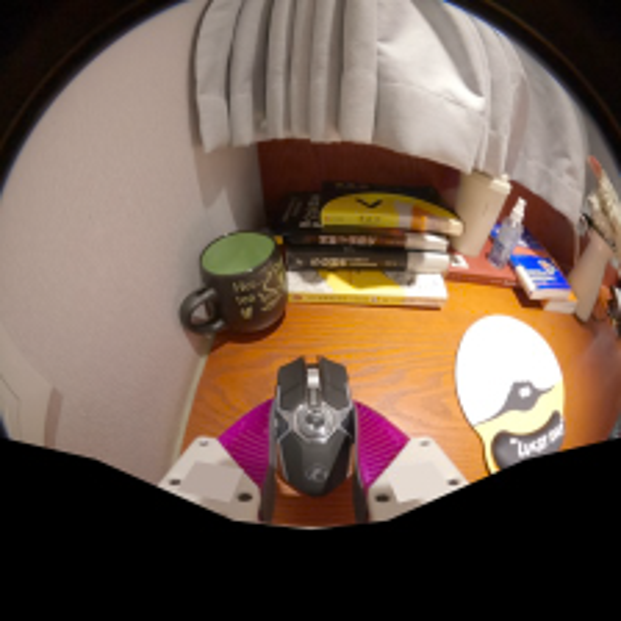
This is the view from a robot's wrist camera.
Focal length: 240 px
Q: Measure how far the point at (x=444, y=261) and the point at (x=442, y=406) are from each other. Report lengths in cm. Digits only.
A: 18.8
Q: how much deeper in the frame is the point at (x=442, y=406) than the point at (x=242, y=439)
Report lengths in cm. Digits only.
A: 11.2
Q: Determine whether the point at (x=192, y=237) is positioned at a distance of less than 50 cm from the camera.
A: yes
